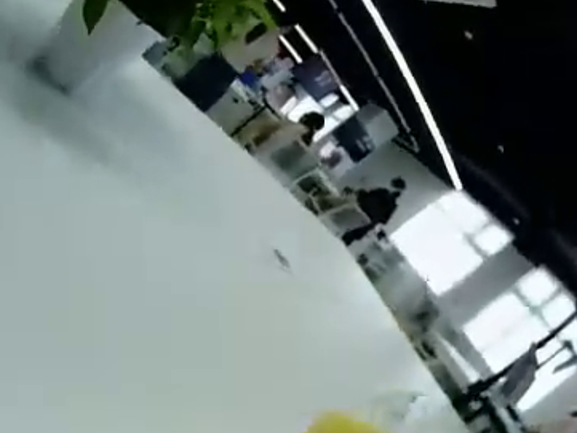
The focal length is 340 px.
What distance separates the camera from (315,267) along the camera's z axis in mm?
744

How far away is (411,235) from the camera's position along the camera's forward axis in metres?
5.263

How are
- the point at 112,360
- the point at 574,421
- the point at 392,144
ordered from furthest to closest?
the point at 392,144 → the point at 574,421 → the point at 112,360

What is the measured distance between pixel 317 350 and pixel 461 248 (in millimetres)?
4995

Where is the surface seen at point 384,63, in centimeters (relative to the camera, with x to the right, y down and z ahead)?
(137.8, -255.7, 496.1)

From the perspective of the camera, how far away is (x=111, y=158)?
0.355 meters

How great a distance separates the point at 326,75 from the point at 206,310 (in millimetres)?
3420

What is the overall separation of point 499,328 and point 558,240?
1482mm

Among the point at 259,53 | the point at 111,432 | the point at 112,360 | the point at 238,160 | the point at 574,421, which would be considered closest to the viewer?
the point at 111,432

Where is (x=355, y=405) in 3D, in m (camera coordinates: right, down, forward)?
(0.081, 0.246, 0.388)

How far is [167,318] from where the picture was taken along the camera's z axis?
0.256 m

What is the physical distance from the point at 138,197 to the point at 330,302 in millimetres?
427

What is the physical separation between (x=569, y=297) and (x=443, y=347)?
3011 mm

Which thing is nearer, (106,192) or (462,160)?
(106,192)

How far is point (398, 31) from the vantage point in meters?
3.616

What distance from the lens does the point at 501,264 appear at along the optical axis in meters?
4.207

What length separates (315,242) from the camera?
94.5 centimetres

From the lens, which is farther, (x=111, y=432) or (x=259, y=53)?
(x=259, y=53)

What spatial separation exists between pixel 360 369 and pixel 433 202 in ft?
17.896

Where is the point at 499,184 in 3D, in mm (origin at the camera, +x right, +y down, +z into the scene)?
(2883, -574, 4081)

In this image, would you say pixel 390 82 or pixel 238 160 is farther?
pixel 390 82

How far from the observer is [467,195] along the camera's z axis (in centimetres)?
512.0

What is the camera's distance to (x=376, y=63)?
502.3 cm
